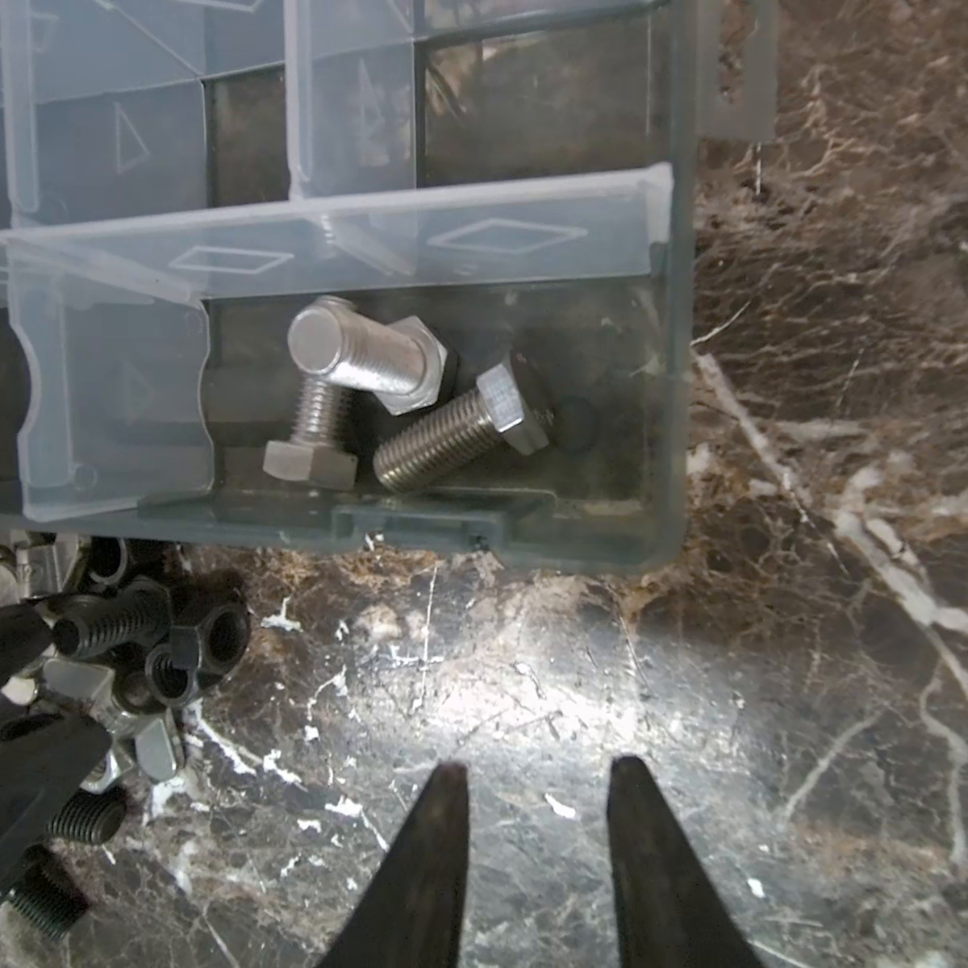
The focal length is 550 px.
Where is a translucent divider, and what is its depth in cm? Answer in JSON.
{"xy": [113, 438], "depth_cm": 14.6}
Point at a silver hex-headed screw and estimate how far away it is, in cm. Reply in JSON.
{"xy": [392, 360], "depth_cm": 13.2}
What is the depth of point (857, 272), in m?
0.138
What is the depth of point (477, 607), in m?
0.167
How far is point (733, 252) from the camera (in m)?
0.144
